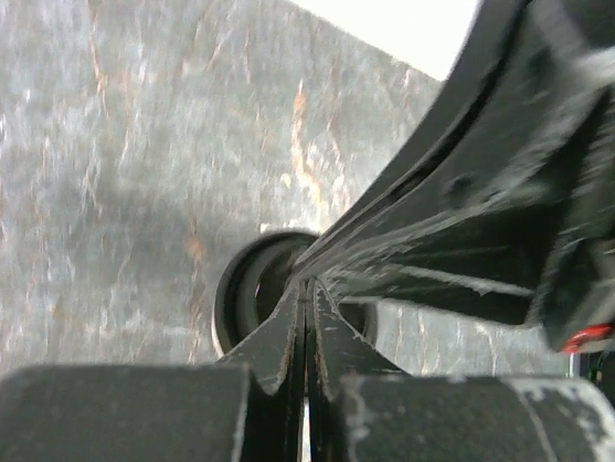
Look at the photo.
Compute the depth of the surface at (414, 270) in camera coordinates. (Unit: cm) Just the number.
14
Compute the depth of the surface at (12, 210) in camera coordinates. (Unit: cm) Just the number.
29
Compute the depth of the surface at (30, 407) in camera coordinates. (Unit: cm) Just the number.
3
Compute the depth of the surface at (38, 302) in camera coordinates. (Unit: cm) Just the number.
28
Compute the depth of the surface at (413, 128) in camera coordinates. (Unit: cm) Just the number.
43
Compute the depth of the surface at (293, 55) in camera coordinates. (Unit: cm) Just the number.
41
